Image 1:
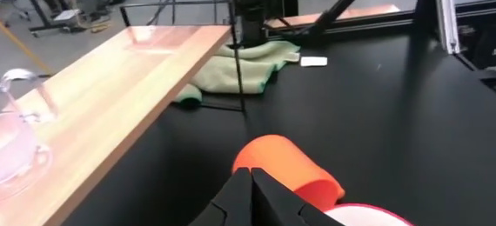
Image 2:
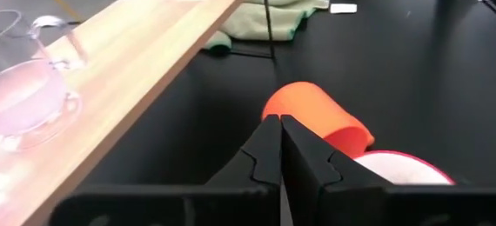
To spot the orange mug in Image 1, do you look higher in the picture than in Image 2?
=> no
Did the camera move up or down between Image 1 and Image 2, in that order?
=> down
